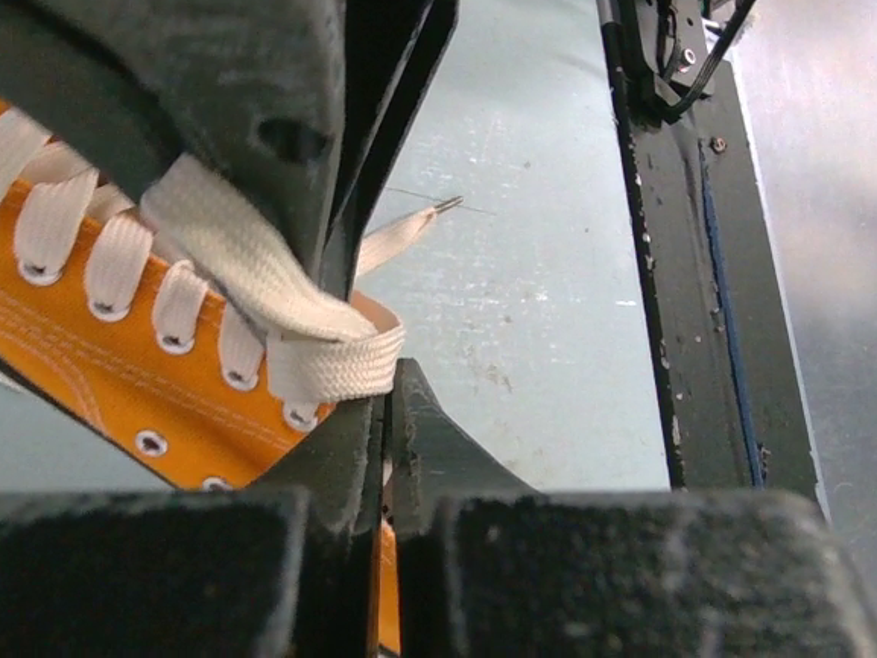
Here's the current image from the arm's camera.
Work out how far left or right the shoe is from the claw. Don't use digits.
Eighty-eight millimetres to the left.
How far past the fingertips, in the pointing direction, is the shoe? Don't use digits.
Twenty millimetres.
